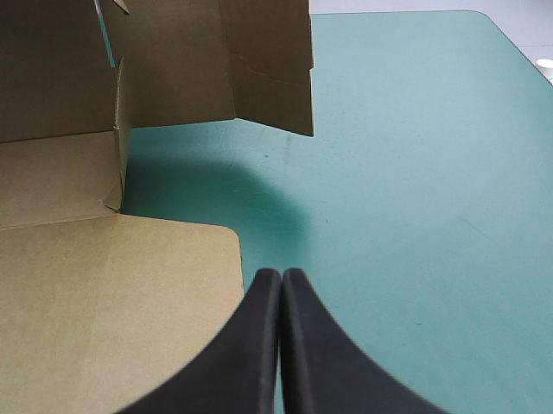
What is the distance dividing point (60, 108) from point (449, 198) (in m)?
0.35

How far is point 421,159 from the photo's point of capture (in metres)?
0.41

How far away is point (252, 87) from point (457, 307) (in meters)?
0.24

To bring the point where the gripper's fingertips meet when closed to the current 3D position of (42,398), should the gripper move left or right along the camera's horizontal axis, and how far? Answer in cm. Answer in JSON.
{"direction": "left", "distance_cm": 13.4}

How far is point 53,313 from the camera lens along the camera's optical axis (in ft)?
0.94

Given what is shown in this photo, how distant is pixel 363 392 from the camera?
0.213ft

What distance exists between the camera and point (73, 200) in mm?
366

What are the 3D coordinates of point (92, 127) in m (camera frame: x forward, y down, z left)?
(0.406, -0.056, 0.172)

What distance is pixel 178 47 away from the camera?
37.9 centimetres

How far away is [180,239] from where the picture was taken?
13.26 inches

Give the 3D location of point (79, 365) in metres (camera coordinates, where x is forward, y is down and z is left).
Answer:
(0.261, 0.108, 0.119)

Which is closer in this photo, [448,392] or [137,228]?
[448,392]

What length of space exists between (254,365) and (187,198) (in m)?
0.31

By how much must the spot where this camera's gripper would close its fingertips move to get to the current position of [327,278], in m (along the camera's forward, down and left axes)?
(0.188, 0.034, -0.037)

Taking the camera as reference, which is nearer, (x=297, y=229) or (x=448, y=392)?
(x=448, y=392)

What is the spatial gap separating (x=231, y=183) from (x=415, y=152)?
0.600ft

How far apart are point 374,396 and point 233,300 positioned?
0.24 meters

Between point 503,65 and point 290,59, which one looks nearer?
point 290,59

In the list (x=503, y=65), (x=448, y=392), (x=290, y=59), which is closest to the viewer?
(x=448, y=392)

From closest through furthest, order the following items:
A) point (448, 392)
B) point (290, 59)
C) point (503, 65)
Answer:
point (448, 392)
point (290, 59)
point (503, 65)

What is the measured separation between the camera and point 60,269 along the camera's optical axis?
0.31m

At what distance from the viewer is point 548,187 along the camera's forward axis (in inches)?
14.93

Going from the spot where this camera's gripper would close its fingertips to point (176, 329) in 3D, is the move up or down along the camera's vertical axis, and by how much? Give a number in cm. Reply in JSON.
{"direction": "down", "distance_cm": 6.0}

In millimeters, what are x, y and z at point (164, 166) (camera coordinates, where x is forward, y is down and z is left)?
(413, -20, 107)

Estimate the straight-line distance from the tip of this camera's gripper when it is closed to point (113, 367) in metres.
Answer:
0.19

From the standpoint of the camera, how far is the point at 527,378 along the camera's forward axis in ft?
0.83

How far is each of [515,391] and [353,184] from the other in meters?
0.20
